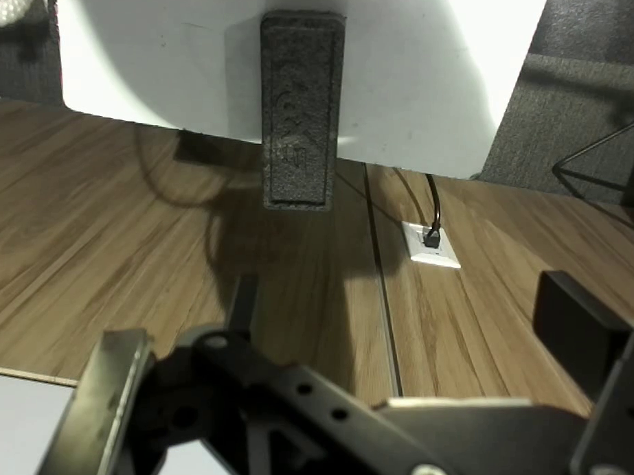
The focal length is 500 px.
Question: Give me the depth of point column 474, row 423. A rough figure will do. Tell me briefly.
Answer: 4 inches or so.

Question: camera to point column 503, row 462 longer than camera to point column 358, row 230? Write 1 for yes and 0 for no.
Answer: 0

Question: Depth-wise, point column 621, row 392 or point column 424, row 359: which comes first? Answer in a sentence.
Answer: Point column 621, row 392 is in front.

